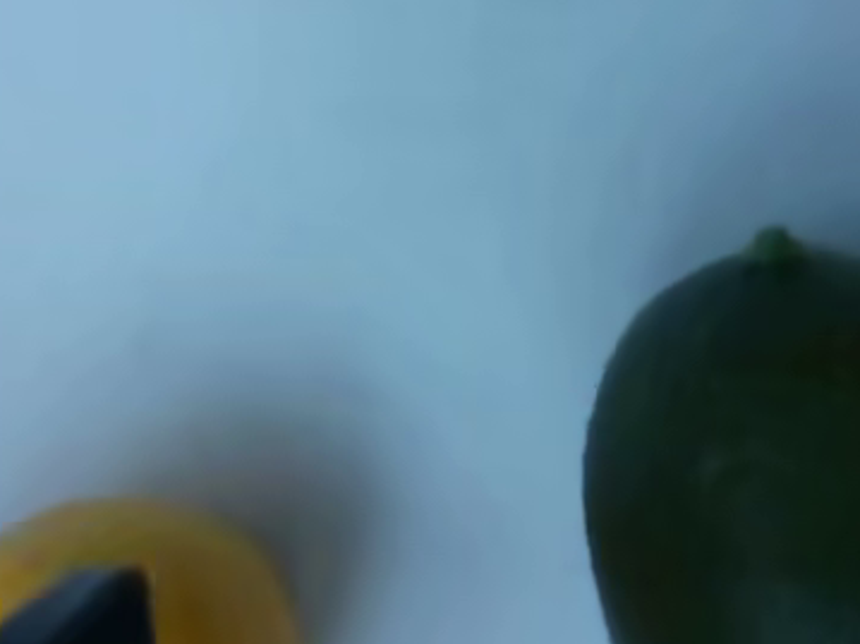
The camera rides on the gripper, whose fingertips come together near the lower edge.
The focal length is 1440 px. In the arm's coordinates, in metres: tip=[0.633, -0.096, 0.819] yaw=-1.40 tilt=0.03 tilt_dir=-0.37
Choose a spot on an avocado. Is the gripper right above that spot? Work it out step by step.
Avocado: pixel (832, 530)
Spot straight below the gripper: (648, 412)
Error right in the picture ≈ 0.018 m
Error up in the picture ≈ -0.006 m
Picture right, in the arm's axes = (cos(yaw), sin(yaw)) = (cos(-1.40), sin(-1.40)) = (0.170, -0.985)
Picture up, in the arm's axes = (-sin(yaw), cos(yaw)) = (0.985, 0.170)
Move = error right × picture right + error up × picture up = 0.018 × (0.170, -0.985) + (-0.006) × (0.985, 0.170) = (-0.003, -0.019) m
New position = tip + move = (0.633, -0.096) + (-0.003, -0.019) = (0.630, -0.115) m
Distance to move = √((-0.003)² + (-0.019)²) = 0.019 m
Lined up (within 0.02 m)? 0.019 < 0.02, so yes
